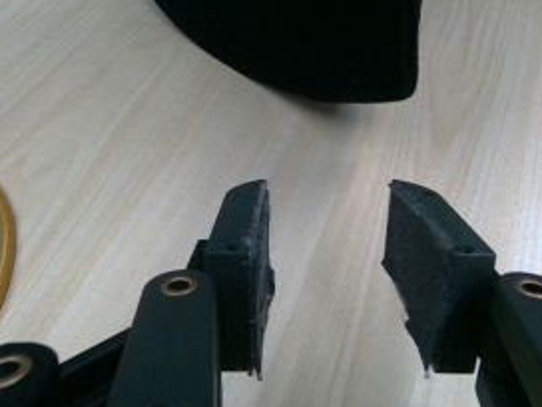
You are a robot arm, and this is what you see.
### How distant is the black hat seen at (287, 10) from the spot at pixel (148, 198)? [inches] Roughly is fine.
Roughly 4 in in a straight line.

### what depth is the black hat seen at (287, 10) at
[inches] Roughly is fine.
Its depth is about 8 in.

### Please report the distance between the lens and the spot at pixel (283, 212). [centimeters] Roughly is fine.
It's 19 cm away.

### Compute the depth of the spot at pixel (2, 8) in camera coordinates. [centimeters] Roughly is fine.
Roughly 30 cm from the viewpoint.

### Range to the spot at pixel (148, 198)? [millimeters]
Roughly 197 mm.

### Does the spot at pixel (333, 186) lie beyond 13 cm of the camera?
Yes

